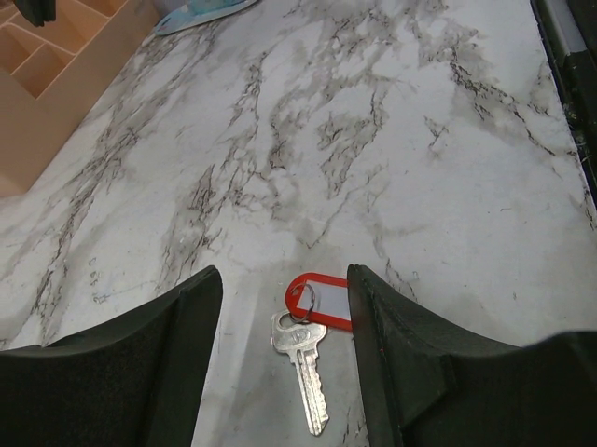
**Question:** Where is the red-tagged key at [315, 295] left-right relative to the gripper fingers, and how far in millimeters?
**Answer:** From here, 13 millimetres right.

